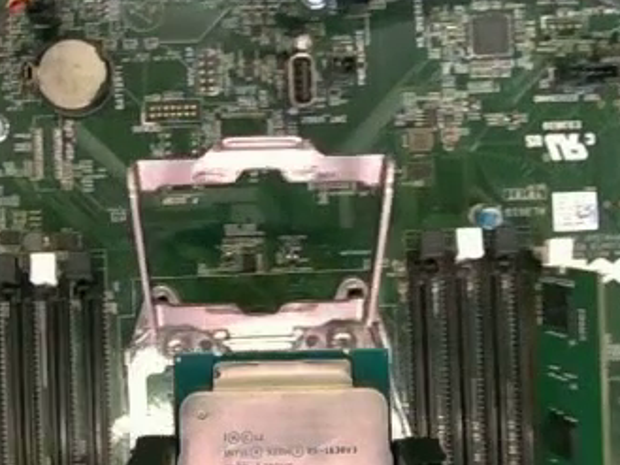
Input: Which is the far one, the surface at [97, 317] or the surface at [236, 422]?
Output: surface at [97, 317]
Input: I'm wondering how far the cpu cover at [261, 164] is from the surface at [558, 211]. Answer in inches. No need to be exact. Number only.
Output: 3
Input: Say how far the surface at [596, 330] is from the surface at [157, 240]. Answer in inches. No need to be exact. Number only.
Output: 5
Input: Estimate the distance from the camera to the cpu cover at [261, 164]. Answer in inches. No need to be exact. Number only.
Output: 8
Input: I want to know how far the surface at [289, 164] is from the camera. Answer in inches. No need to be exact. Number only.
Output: 8
